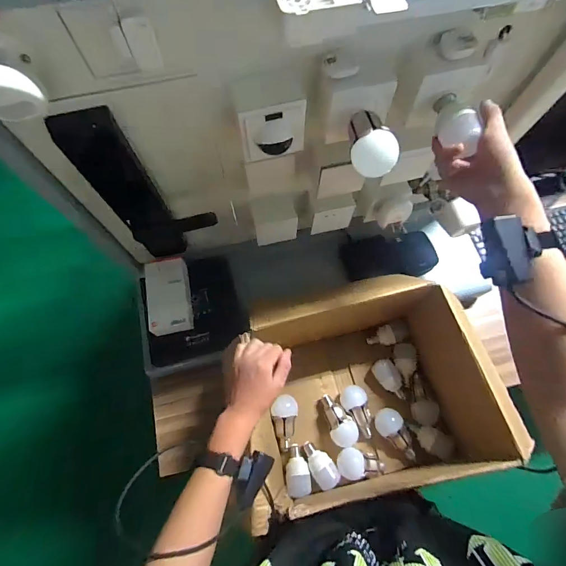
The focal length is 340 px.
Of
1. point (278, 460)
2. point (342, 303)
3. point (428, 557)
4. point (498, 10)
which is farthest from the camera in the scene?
point (278, 460)

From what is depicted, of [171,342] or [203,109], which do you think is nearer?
[203,109]

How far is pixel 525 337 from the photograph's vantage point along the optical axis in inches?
13.92

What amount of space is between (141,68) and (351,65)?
245mm

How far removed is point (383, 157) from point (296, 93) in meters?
0.149

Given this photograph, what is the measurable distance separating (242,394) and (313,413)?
30.5 cm

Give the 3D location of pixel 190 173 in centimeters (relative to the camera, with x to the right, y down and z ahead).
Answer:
(-15.8, -18.7, 57.9)

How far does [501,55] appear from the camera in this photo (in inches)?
19.13

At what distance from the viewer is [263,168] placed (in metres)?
0.591

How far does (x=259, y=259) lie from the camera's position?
0.808m

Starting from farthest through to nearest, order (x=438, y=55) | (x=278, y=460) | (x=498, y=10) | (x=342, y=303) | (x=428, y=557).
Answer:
(x=278, y=460) > (x=342, y=303) > (x=438, y=55) > (x=498, y=10) > (x=428, y=557)

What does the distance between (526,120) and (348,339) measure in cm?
53.9

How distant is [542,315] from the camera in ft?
1.088

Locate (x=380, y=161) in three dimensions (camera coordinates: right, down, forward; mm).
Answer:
(122, -152, 425)

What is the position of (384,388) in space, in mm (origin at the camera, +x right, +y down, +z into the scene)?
(231, 240, 775)

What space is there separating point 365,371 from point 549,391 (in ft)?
1.578

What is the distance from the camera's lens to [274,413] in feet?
2.392

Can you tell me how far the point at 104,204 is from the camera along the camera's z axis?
556 millimetres

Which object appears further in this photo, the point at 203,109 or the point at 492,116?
the point at 203,109

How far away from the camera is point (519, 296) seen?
343 mm

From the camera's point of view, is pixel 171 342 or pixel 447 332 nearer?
pixel 447 332

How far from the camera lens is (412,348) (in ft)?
2.534

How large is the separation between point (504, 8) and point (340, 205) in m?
0.372
